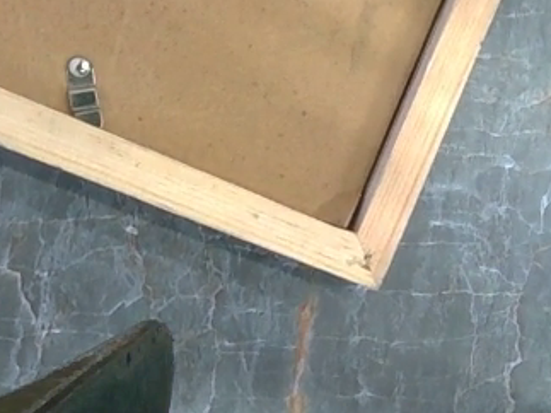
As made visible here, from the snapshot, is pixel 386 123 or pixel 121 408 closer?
pixel 121 408

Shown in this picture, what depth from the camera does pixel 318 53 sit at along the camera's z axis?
0.244 meters

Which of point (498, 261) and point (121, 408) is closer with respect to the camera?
point (121, 408)

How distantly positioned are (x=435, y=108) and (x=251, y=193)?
6.7cm

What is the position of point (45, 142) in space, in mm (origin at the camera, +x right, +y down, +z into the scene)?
(-64, -18, 224)

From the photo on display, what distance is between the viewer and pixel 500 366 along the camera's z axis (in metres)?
0.273

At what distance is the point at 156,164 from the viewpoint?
0.230 meters

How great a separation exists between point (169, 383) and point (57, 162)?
9.8cm

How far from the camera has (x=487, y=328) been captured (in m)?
0.271

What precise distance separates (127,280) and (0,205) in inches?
1.73

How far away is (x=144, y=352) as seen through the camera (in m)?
0.134

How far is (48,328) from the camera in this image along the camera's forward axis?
0.247 meters

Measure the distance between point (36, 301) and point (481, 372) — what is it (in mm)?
159

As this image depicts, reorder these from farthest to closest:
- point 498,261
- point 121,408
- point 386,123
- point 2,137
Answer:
point 498,261, point 386,123, point 2,137, point 121,408

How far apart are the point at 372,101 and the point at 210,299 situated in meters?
0.086

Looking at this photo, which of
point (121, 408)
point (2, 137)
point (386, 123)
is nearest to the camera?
point (121, 408)

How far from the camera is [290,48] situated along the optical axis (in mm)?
243

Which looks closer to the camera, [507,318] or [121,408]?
[121,408]

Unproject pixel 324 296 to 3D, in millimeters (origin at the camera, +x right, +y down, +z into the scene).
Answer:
(18, 32, 261)

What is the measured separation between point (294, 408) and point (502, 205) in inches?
4.21

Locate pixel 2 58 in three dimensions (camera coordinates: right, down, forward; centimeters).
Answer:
(-7.7, -4.2, 23.0)

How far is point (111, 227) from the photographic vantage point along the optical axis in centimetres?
24.8

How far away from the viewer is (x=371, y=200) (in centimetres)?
24.2
